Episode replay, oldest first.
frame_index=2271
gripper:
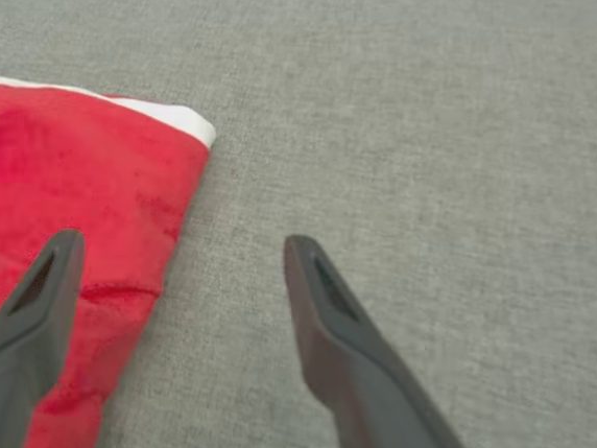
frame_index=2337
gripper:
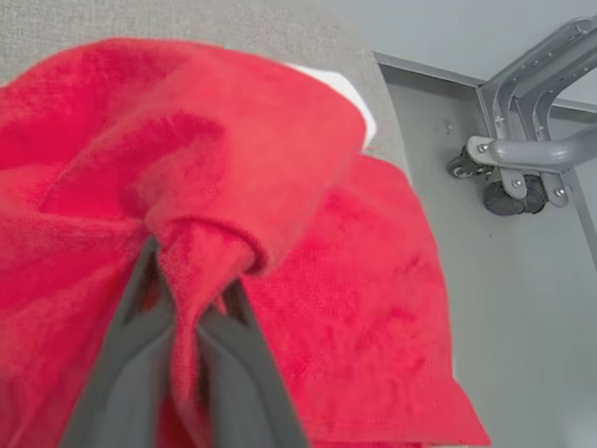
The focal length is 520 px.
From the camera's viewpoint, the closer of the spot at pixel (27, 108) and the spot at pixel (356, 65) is the spot at pixel (27, 108).
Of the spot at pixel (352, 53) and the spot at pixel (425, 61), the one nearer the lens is the spot at pixel (352, 53).
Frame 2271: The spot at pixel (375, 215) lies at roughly 18.0 centimeters from the camera.
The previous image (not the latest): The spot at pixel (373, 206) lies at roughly 18.1 centimeters from the camera.
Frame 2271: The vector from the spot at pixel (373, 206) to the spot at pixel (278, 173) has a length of 3.5 centimeters.
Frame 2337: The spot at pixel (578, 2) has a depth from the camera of 80.3 centimeters.
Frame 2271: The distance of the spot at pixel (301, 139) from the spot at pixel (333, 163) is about 1.6 centimeters.
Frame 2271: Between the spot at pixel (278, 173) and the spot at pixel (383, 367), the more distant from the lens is the spot at pixel (278, 173).
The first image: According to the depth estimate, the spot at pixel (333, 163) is 19.0 centimeters from the camera.
